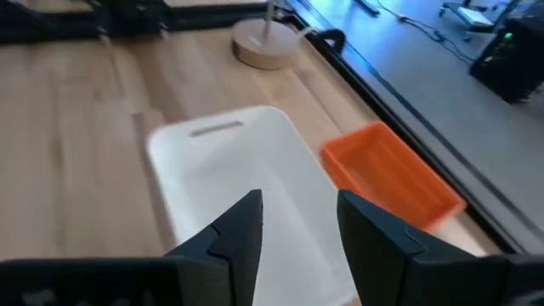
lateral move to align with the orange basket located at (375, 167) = Right 14.0 centimetres
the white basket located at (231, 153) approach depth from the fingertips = 26.0 centimetres
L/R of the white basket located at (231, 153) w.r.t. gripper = Left
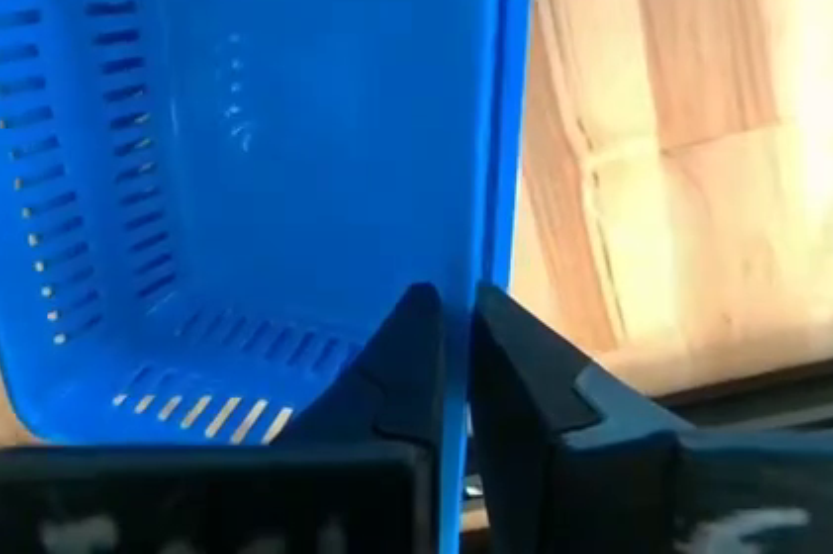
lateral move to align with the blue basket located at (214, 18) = Left 5.7 centimetres
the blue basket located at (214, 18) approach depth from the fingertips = 8.0 centimetres
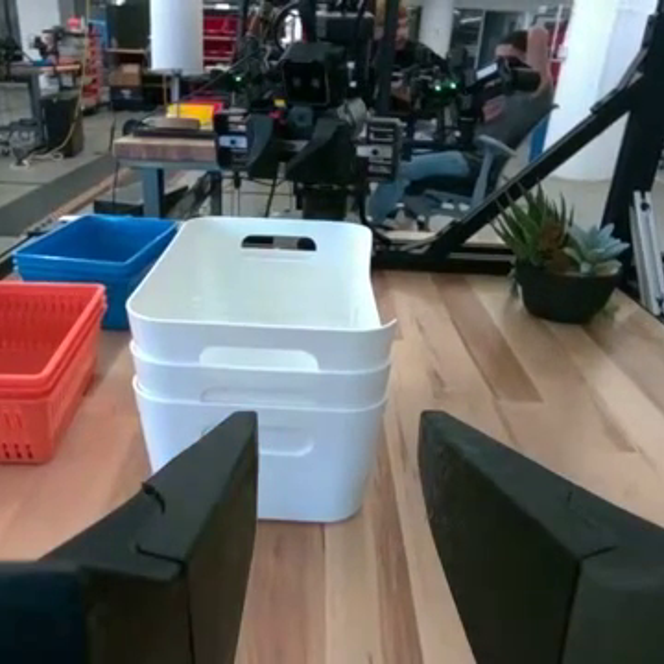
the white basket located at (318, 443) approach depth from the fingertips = 17.4 centimetres
